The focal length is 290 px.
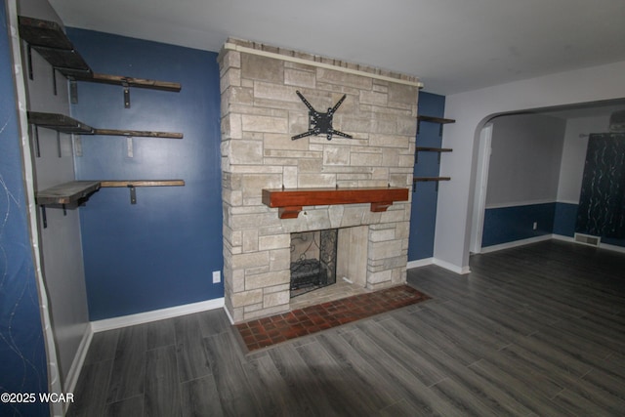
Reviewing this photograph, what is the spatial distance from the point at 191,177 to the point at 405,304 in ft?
8.26

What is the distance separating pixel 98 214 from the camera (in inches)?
96.3

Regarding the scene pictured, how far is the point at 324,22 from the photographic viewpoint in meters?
2.08

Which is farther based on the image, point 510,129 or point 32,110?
point 510,129

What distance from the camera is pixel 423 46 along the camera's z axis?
244 cm

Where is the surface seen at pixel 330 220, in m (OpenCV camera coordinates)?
(0.18, 0.12, 2.99)

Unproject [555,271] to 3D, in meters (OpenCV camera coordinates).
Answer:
(3.50, 0.92, 4.25)

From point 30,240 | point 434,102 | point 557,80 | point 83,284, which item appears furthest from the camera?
point 434,102

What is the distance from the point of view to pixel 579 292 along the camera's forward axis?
357 centimetres

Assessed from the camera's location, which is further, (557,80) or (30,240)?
(557,80)

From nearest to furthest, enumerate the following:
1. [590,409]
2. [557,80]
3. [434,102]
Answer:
[590,409] → [557,80] → [434,102]

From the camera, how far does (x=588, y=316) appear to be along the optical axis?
2.99 meters

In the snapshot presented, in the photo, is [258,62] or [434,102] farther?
[434,102]

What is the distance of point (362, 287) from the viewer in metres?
3.47

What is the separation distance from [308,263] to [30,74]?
2.84 metres

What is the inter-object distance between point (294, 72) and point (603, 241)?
6.54m

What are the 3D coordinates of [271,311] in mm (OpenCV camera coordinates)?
(-392, 993, 2848)

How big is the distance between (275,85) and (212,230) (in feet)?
4.87

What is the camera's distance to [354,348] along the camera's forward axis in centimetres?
241

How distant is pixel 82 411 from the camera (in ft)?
5.80

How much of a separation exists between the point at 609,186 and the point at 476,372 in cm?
552

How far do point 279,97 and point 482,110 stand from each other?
8.67 feet

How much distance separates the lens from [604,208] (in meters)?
5.39
